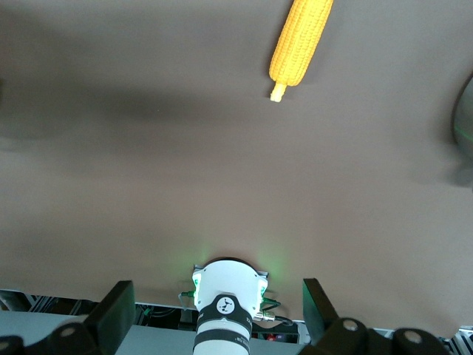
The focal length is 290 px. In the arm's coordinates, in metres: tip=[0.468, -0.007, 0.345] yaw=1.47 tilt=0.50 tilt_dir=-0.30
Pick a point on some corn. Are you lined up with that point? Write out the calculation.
Corn: pixel (307, 16)
Going straight down, the gripper lands at: (252, 91)
Gap right in the picture ≈ 0.067 m
Gap up in the picture ≈ 0.108 m
Picture right, in the arm's axes = (cos(yaw), sin(yaw)) = (cos(1.47), sin(1.47)) = (0.101, 0.995)
Picture up, in the arm's axes = (-sin(yaw), cos(yaw)) = (-0.995, 0.101)
Move = gap right × picture right + gap up × picture up = 0.067 × (0.101, 0.995) + 0.108 × (-0.995, 0.101) = (-0.101, 0.078) m
Target = tip + move = (0.468, -0.007) + (-0.101, 0.078) = (0.367, 0.071) m
Length of the move = √((-0.101)² + 0.078²) = 0.128 m
Lined up (within 0.02 m)? 0.128 ≥ 0.02, so no
